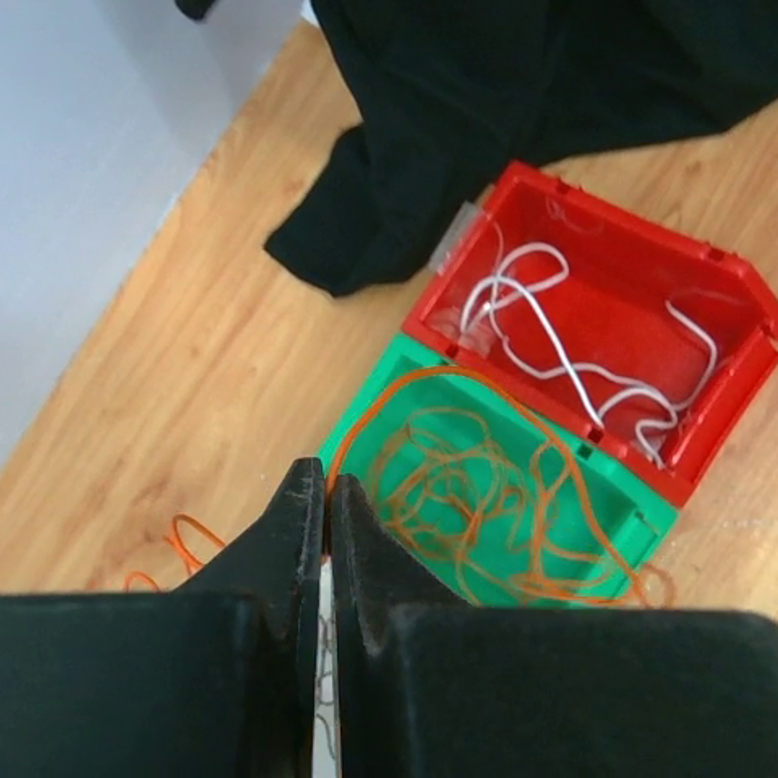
<question>How far are the red plastic bin at column 641, row 266 and the black garment at column 493, row 81 from each other (m)?</question>
<answer>0.147 m</answer>
<question>Could you tell me the width of the red plastic bin (m)?</question>
<answer>0.118 m</answer>
<question>what length is the red plastic bin
Measure in m.</question>
<answer>0.182 m</answer>
